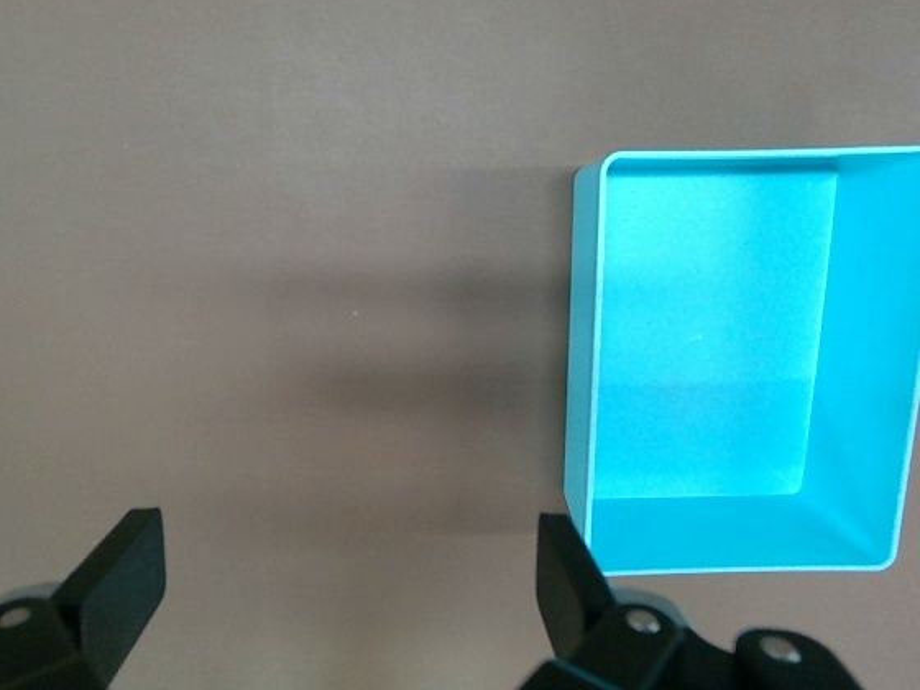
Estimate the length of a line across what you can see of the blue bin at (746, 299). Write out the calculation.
True size ≈ 33.2 cm
Edge pixels: (742, 151), (742, 569)
Size in pixels = 569 - 151 = 418 px
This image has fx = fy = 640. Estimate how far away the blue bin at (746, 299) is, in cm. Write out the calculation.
Depth = focal length * true size / size in pixels = 640 * 33.2 / 418 = 50.8 cm
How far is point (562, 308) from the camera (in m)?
0.552
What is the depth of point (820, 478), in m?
0.556
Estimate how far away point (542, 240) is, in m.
0.541
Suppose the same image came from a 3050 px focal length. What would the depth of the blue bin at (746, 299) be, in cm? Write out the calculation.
Depth = focal length * true size / size in pixels = 3050 * 33.2 / 418 = 242.2 cm
